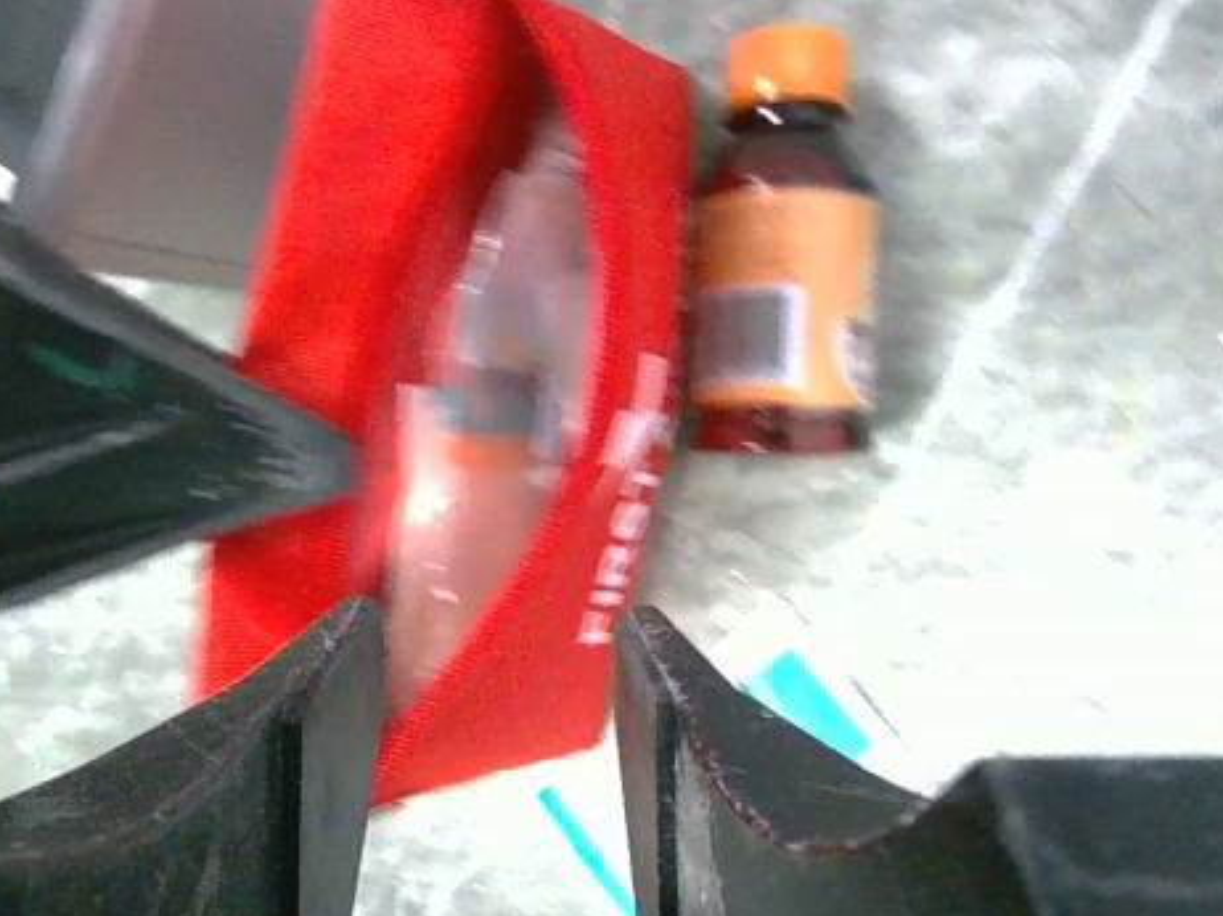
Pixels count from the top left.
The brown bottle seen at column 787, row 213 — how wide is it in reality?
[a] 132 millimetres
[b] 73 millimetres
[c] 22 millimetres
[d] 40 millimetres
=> d
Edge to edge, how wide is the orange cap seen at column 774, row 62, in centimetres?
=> 1.7 centimetres
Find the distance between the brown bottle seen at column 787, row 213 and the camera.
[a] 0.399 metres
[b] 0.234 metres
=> b
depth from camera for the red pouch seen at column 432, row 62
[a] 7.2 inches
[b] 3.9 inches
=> a
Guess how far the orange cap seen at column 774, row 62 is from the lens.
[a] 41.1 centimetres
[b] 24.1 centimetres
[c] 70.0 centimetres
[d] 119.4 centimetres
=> b
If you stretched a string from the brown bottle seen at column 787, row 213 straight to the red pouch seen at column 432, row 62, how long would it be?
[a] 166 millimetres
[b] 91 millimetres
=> b
